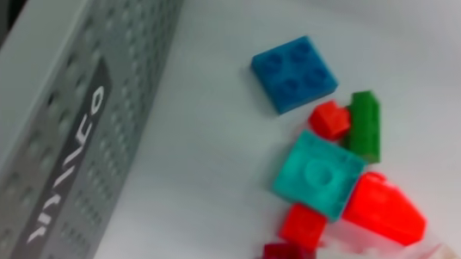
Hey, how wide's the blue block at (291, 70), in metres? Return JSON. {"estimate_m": 0.031}
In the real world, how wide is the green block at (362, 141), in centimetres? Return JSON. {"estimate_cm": 1.3}
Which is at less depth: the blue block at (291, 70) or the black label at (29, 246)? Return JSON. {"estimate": "black label"}
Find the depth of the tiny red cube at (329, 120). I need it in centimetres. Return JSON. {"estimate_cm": 23.9}
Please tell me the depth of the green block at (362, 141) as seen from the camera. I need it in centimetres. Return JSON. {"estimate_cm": 23.6}
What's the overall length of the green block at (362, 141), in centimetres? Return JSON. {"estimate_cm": 3.1}
